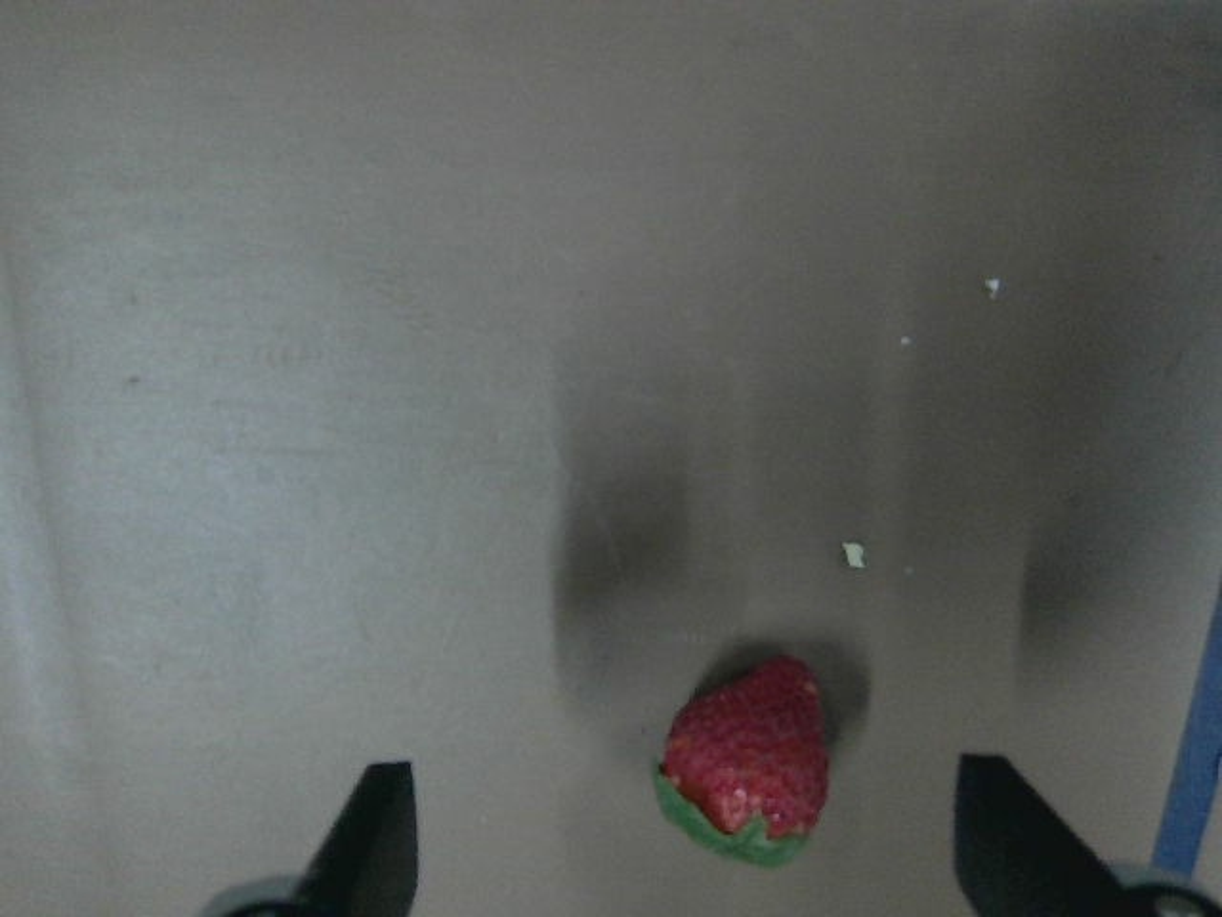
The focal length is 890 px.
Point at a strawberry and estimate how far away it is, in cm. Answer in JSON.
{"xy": [739, 782], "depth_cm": 15.6}
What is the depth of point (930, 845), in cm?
19.2
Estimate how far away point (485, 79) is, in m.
0.147
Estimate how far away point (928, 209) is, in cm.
15.2
